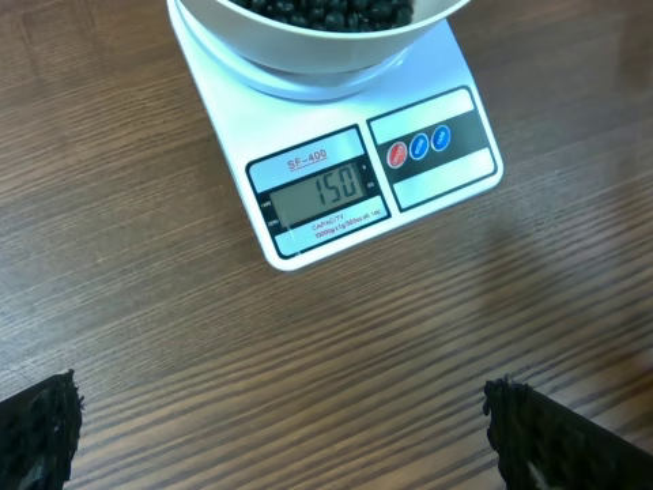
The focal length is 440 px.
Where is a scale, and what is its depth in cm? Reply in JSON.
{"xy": [430, 82], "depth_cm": 25.2}
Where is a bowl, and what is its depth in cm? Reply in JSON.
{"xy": [308, 40], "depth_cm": 16.2}
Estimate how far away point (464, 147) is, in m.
0.26
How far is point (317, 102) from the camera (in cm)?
24.0
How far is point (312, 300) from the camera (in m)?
0.25
